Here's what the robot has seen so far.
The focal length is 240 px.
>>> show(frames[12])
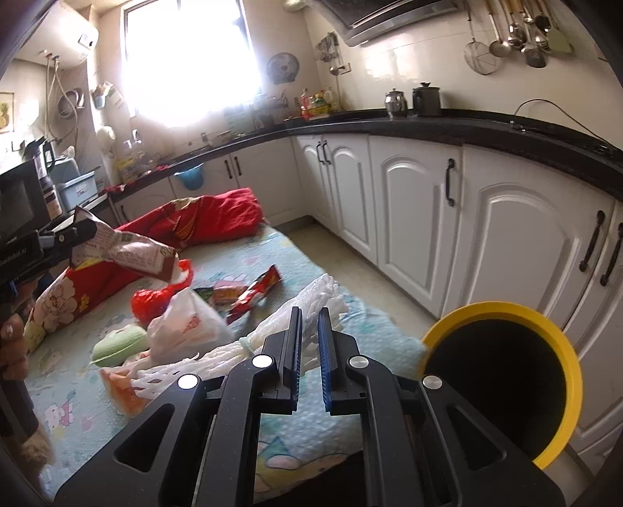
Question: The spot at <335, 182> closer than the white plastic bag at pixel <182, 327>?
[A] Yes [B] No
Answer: [B]

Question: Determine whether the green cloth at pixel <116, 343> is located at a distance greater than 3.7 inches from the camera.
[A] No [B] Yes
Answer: [B]

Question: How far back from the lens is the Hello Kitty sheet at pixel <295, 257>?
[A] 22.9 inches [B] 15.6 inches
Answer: [B]

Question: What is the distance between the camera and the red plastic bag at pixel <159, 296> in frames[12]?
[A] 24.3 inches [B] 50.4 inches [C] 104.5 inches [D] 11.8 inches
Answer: [D]

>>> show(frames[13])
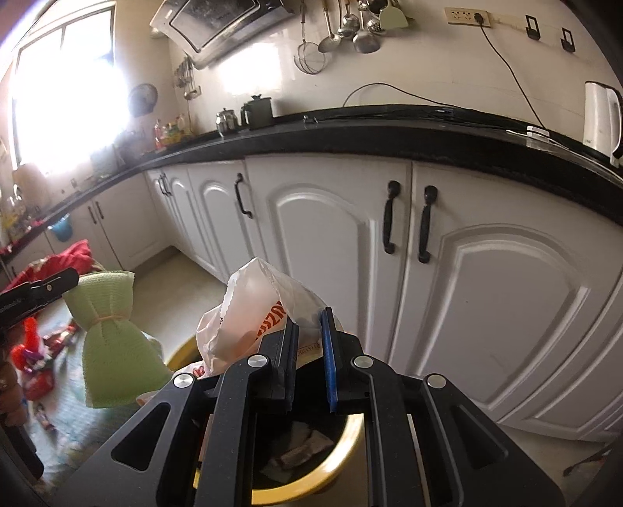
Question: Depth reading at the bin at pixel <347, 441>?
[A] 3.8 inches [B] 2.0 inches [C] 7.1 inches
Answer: [C]

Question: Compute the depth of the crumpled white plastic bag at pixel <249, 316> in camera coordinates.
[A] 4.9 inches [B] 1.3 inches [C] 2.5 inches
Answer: [A]

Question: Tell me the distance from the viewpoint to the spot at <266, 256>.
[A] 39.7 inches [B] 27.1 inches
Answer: [B]

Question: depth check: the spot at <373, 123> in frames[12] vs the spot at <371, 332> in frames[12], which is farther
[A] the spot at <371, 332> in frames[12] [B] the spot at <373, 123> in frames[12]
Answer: [B]

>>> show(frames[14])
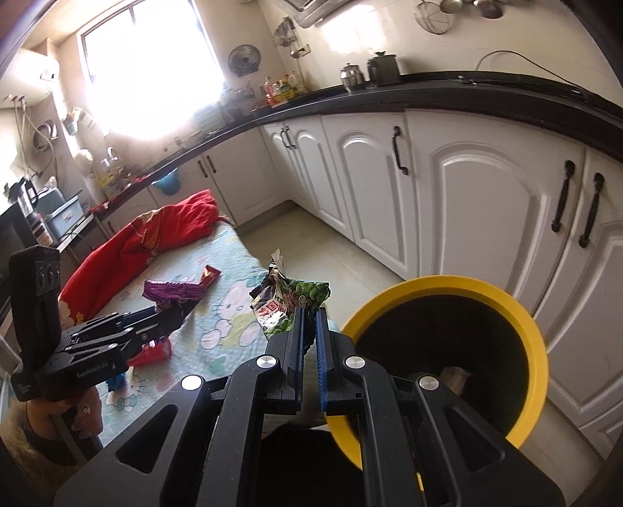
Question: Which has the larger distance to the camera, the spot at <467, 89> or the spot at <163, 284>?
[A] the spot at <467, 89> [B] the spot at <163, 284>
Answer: [A]

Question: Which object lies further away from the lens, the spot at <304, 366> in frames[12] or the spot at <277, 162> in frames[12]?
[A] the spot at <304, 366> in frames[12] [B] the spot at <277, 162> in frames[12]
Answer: [B]

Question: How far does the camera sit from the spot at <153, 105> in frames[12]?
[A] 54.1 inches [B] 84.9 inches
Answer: [A]

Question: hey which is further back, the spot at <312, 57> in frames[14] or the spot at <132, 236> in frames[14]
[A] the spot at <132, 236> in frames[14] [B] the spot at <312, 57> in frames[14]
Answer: [B]

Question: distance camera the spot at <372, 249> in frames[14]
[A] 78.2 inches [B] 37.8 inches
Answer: [B]

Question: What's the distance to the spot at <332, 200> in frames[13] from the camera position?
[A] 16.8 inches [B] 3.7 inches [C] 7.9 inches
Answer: [A]

